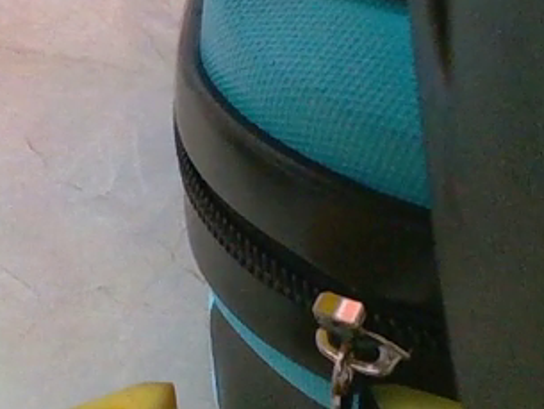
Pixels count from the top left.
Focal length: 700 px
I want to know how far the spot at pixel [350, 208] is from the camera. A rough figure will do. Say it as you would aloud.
nine centimetres
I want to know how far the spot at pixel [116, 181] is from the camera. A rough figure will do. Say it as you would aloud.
thirty centimetres
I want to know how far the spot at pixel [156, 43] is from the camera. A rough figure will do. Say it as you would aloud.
forty centimetres
